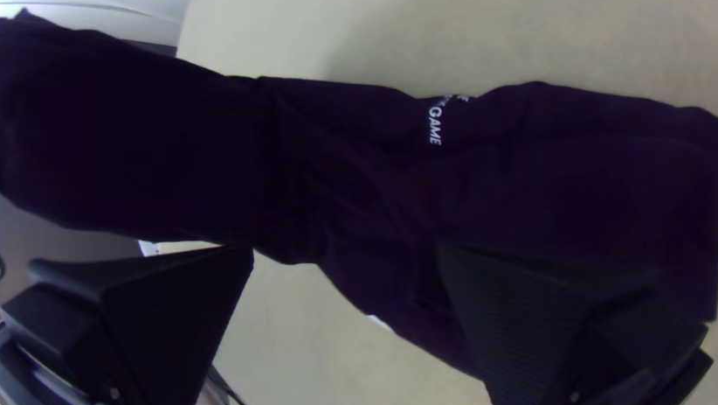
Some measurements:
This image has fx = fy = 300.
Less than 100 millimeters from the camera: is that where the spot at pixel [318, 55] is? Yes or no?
no
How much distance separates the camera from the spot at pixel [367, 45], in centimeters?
21.2 centimeters
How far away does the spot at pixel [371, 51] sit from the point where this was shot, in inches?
8.3 inches
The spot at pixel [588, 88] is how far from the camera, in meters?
0.125 meters
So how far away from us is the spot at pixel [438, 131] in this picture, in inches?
6.4 inches
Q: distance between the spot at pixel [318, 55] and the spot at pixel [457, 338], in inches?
9.9 inches
